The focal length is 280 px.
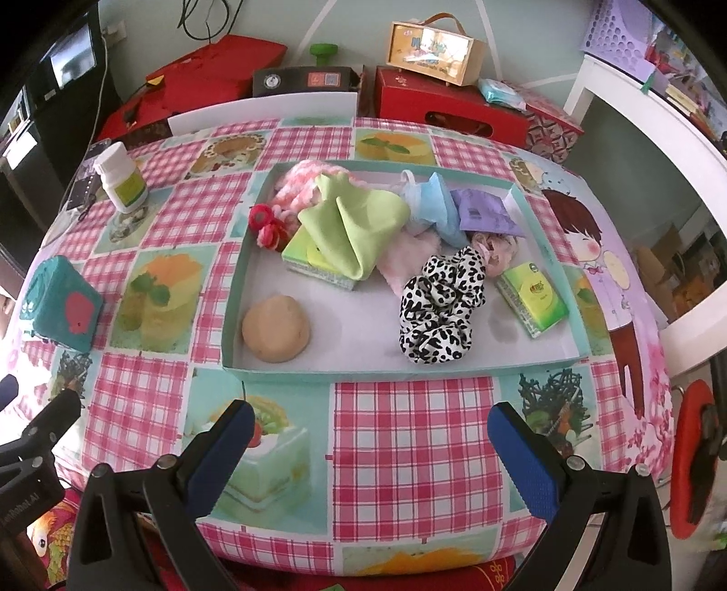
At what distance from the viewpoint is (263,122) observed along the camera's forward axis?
35.1 cm

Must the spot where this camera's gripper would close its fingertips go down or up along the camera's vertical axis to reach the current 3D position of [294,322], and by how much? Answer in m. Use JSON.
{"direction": "up", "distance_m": 0.036}

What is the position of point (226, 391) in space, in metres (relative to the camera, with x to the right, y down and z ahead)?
(-0.104, 0.051, 0.181)

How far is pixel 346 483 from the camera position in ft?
0.517

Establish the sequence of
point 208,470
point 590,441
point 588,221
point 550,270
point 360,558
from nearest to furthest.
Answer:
point 208,470, point 360,558, point 590,441, point 550,270, point 588,221

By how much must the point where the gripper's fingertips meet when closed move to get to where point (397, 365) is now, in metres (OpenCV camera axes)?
(0.019, -0.004, 0.067)

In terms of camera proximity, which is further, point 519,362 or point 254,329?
point 519,362

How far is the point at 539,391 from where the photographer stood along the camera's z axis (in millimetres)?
194

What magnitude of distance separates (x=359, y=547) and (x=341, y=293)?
18.7 centimetres

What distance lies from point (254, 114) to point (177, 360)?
1.497 ft

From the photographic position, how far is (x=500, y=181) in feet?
0.914

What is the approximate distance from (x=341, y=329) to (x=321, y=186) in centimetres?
11.2

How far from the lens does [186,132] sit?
0.382m

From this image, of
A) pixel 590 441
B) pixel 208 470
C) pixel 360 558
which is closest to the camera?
pixel 208 470

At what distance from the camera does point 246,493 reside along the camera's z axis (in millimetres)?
148

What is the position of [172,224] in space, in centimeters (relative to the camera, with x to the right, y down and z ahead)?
(-22.6, -11.1, 25.0)

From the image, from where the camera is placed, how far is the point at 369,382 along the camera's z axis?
191 millimetres

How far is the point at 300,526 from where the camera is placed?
141 mm

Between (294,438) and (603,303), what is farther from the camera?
(603,303)

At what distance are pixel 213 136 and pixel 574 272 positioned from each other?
1.834 ft

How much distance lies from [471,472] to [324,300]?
16.8cm

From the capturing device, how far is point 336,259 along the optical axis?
0.186 meters

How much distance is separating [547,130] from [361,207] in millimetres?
620

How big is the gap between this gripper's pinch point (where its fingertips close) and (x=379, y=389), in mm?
62

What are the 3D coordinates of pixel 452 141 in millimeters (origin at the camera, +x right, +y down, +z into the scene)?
(130, -277, 354)

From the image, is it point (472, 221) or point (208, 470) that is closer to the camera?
point (208, 470)

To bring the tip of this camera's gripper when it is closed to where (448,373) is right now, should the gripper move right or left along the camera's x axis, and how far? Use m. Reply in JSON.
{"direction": "right", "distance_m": 0.053}
